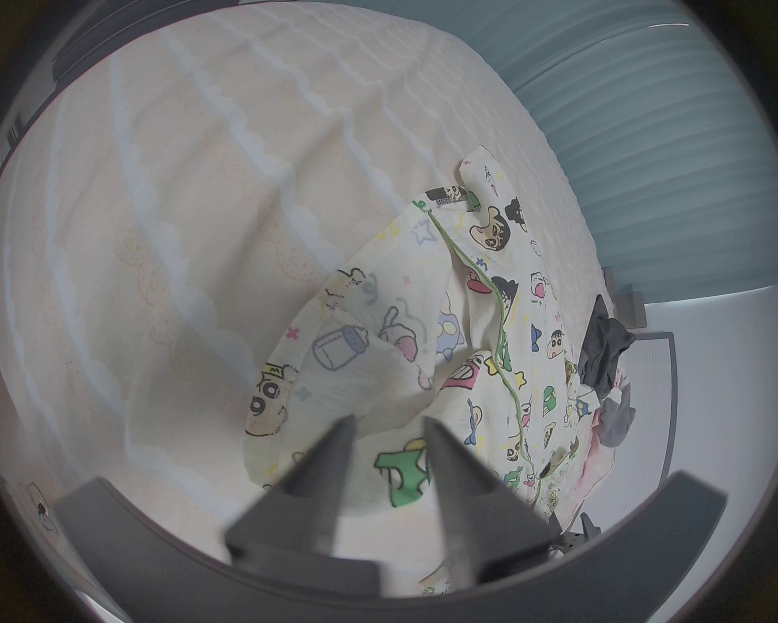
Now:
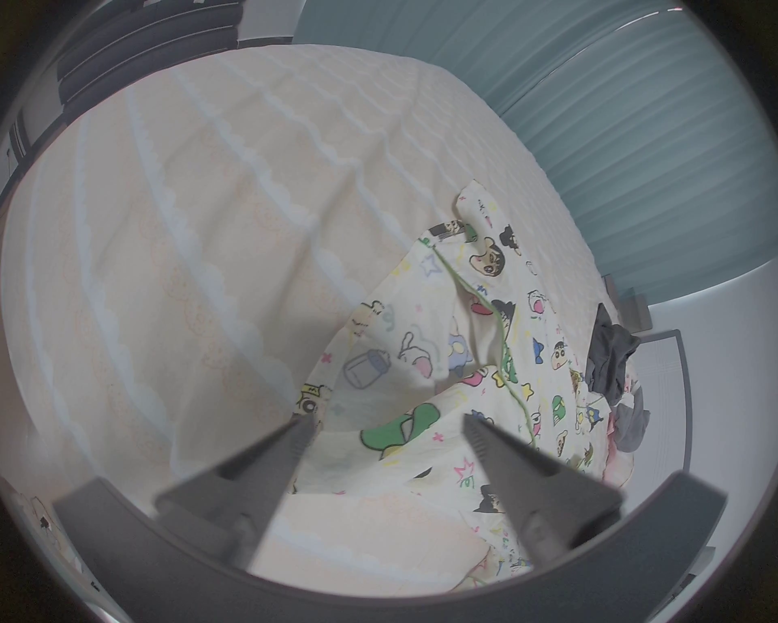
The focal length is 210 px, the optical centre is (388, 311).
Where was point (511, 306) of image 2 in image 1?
[513, 285]
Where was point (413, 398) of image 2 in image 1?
[393, 383]
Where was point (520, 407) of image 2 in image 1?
[511, 397]
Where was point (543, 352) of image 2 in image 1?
[540, 339]
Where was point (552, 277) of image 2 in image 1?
[554, 261]
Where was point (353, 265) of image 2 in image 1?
[332, 224]
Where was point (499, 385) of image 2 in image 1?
[491, 372]
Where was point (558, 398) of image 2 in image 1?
[550, 389]
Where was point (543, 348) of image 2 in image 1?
[541, 335]
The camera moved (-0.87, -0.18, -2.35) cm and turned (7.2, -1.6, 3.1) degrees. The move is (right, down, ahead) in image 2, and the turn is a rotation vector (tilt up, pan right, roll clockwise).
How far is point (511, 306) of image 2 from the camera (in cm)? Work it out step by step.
Match in image 1: (513, 285)
Lens distortion: too large to triangulate
Estimated depth ≈ 17.2 cm
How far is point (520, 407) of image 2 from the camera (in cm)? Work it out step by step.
Match in image 1: (511, 397)
Lens distortion: too large to triangulate
Estimated depth ≈ 18.7 cm
